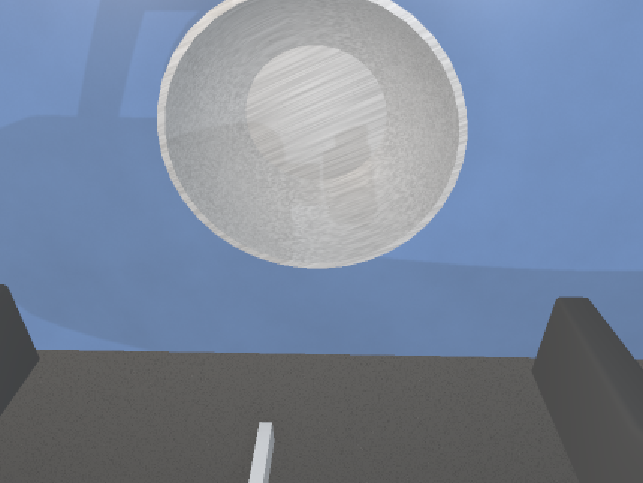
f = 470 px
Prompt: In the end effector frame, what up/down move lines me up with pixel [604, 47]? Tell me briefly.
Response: Shift 2.6 cm up to line up.

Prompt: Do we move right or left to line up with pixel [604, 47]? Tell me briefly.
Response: Right, as far as I can tell.

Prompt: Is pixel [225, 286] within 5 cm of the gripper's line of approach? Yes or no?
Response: no

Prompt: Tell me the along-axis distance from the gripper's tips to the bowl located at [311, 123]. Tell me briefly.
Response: Around 13.1 cm to go.

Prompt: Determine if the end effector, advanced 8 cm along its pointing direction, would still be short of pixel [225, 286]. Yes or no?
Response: yes

